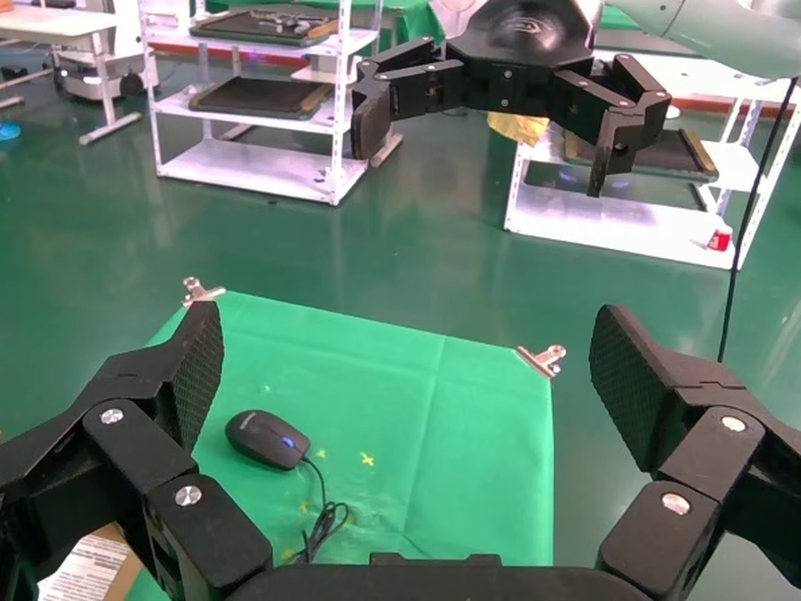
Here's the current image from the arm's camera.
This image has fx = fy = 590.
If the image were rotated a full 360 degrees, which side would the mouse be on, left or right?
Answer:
Left
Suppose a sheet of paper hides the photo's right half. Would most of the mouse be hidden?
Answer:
No
